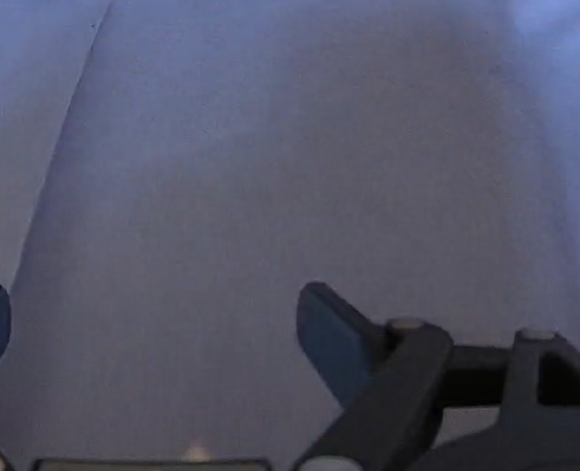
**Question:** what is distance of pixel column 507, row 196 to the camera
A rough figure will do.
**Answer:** It's 9 inches away.

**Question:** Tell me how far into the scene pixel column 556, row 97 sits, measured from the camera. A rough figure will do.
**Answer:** I'd estimate 9 inches.

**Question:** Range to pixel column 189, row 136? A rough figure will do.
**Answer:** Around 12 inches.

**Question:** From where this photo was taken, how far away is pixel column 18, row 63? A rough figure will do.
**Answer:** I'd say 18 inches.

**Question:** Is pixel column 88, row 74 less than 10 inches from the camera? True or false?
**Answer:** false

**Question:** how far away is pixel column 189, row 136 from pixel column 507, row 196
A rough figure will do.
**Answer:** Roughly 7 inches in a straight line.

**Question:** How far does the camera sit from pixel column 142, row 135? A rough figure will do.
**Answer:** Somewhere near 13 inches.

